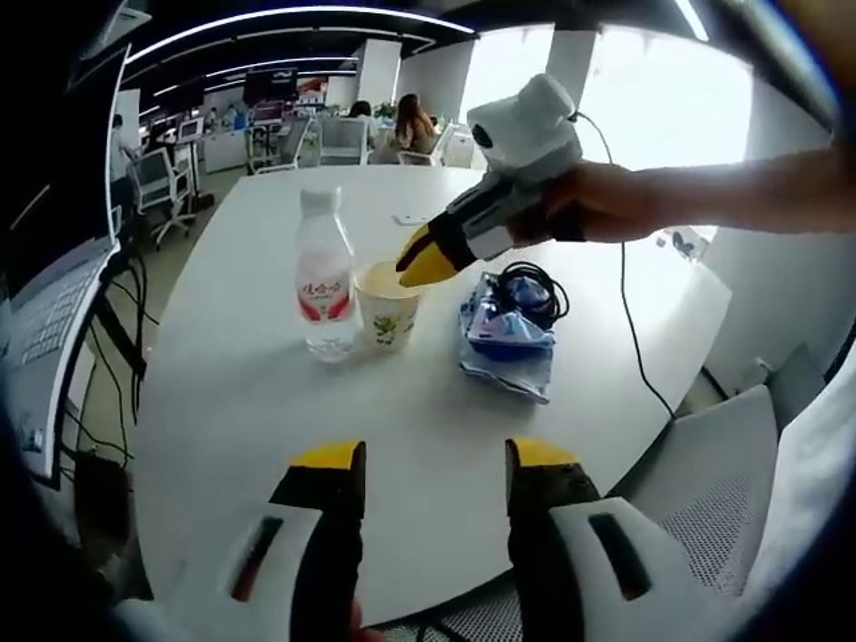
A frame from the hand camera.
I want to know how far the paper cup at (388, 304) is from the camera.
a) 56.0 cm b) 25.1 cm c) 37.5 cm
b
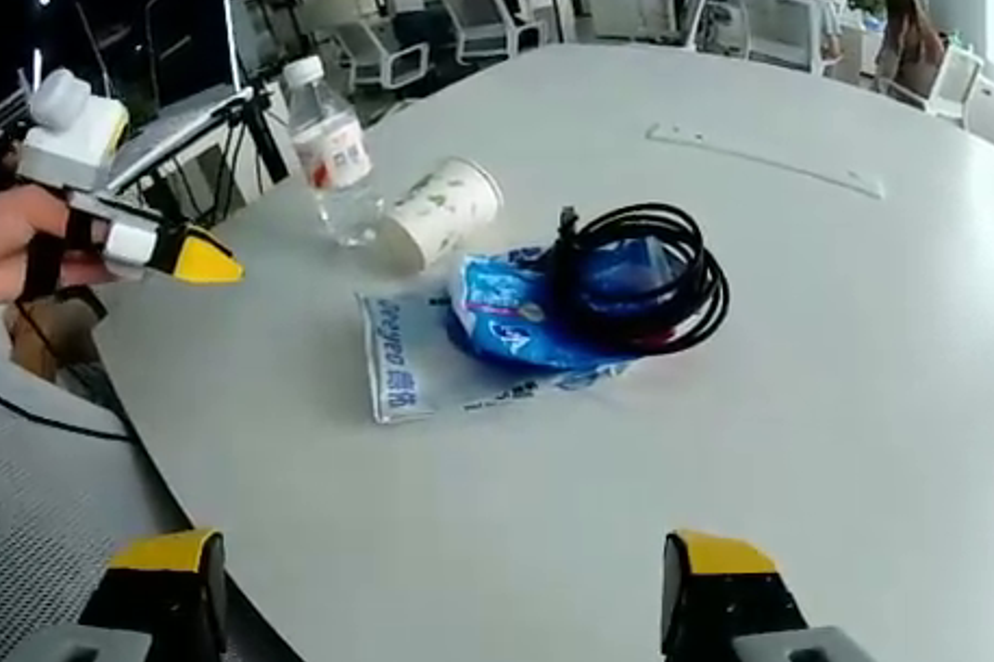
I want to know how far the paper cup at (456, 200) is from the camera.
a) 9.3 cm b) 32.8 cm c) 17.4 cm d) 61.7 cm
b
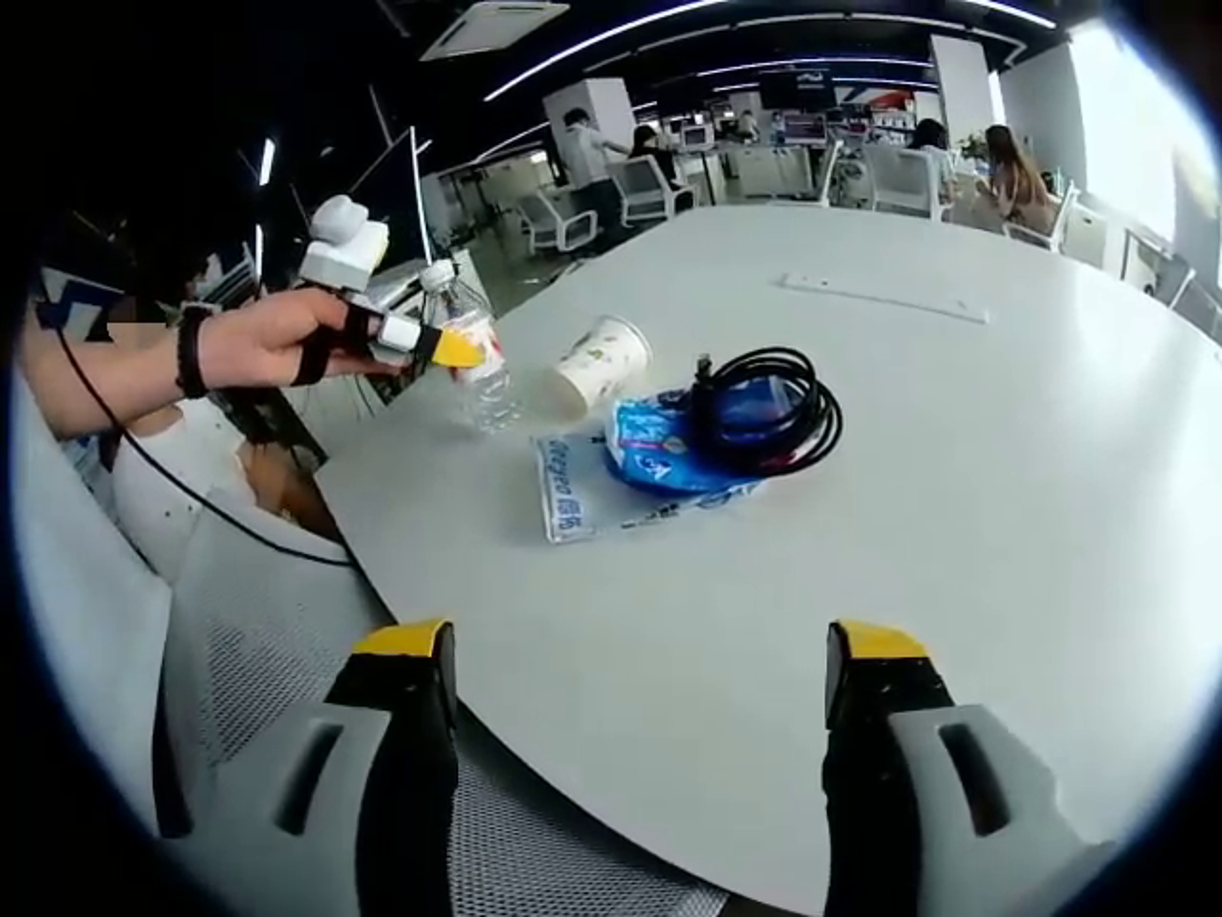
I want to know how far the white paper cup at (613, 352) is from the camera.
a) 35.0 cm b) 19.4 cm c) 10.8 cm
a
